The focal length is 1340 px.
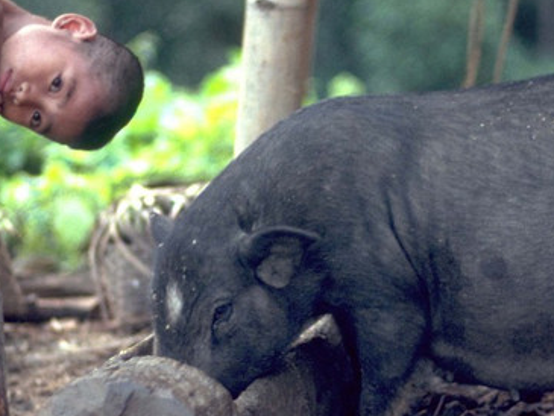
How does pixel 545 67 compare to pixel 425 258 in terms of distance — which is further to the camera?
pixel 545 67

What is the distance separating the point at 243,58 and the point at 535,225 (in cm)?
146

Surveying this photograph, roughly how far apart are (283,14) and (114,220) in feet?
5.72

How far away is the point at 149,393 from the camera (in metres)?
3.03

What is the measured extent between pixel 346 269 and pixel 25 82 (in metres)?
0.95

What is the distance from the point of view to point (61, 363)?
214 inches

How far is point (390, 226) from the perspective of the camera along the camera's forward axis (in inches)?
139

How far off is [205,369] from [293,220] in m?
0.45

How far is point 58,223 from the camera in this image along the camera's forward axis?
24.7ft

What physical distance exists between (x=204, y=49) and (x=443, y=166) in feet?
37.4

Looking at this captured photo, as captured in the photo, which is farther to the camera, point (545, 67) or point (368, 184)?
point (545, 67)

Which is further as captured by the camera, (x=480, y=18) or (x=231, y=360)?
(x=480, y=18)

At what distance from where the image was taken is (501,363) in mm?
3676

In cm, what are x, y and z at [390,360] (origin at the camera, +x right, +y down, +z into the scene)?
(30, 40, 353)

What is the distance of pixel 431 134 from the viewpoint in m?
3.62

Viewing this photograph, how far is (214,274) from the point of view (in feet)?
11.4

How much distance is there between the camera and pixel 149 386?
9.95 ft

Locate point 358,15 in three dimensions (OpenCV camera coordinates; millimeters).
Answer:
(826, -1937, 13524)

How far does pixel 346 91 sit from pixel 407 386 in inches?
245

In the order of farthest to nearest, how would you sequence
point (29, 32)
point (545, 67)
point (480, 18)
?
point (545, 67) → point (480, 18) → point (29, 32)

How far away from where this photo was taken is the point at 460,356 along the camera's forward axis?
3685mm

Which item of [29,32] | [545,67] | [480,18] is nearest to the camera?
[29,32]

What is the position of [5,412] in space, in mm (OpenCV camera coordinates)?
(-708, 532, 3477)
